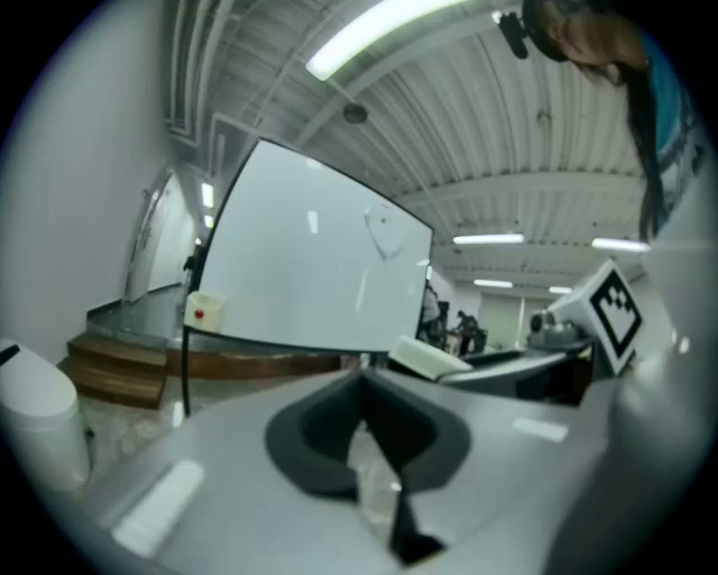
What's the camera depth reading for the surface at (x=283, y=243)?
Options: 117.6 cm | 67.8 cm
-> 67.8 cm
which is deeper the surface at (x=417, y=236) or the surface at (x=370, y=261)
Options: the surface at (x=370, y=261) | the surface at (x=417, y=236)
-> the surface at (x=417, y=236)
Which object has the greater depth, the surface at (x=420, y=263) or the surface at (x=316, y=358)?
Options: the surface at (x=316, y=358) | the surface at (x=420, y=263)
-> the surface at (x=316, y=358)
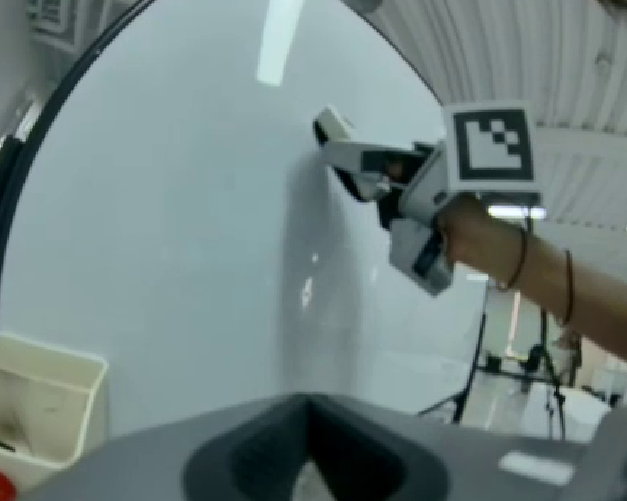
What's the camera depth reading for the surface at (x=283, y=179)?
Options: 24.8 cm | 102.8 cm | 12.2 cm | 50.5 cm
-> 24.8 cm
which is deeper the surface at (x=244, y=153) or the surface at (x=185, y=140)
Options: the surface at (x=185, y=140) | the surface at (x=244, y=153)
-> the surface at (x=244, y=153)
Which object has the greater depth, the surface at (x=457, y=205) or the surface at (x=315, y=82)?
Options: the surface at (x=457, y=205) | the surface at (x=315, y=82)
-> the surface at (x=315, y=82)
